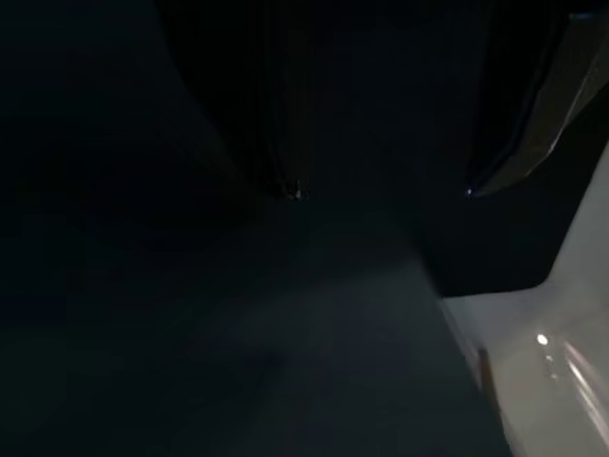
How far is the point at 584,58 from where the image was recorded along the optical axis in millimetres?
69

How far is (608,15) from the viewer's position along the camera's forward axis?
0.064m

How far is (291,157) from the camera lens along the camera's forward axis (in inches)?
3.87

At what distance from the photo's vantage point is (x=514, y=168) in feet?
0.297
